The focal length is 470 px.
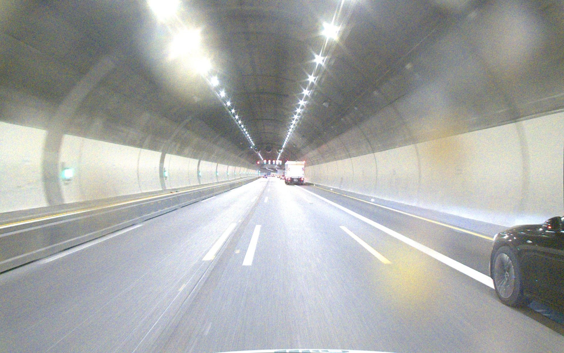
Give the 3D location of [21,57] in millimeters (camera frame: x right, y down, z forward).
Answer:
(-8465, -3527, 15109)

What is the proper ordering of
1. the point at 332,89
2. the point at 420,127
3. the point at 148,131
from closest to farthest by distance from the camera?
the point at 420,127
the point at 332,89
the point at 148,131

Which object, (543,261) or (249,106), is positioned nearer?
(543,261)

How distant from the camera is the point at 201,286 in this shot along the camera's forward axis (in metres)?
6.38

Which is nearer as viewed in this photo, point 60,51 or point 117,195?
point 60,51

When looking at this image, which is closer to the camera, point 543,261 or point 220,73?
point 543,261

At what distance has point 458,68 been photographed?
15365 millimetres

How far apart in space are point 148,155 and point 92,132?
1139cm

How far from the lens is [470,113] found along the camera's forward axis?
54.3ft

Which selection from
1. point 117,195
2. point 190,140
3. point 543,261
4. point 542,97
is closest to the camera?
point 543,261

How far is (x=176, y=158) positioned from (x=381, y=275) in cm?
4030

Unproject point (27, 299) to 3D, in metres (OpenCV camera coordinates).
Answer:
(-3.17, 1.47, 5.80)

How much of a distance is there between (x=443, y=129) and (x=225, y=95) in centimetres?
2237

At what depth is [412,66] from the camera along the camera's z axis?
1829 cm

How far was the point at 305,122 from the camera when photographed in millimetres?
51993

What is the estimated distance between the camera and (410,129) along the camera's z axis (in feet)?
77.8

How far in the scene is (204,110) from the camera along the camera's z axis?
1622 inches

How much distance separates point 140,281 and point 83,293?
82cm

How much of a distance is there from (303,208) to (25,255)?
14.3 meters

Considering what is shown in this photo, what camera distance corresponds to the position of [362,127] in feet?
108

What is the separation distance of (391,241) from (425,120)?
11271mm

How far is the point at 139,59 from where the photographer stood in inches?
870

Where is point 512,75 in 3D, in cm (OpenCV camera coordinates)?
(618, -255, 1298)
